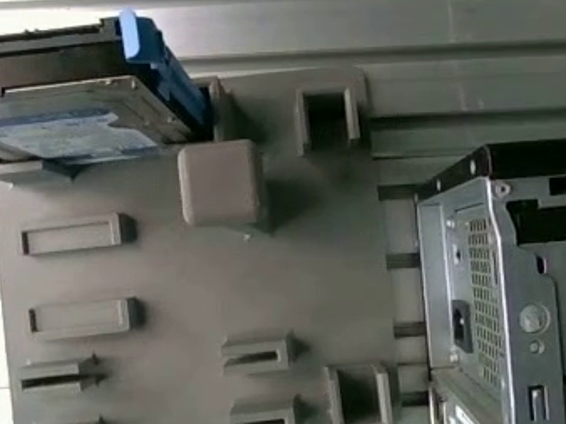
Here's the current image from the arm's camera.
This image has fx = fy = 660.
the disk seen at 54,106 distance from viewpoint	10.2 inches
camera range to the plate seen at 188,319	14.8 inches
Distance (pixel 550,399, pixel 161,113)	7.4 inches
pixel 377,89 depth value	15.1 inches
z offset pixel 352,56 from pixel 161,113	4.0 inches
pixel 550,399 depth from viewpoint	7.9 inches
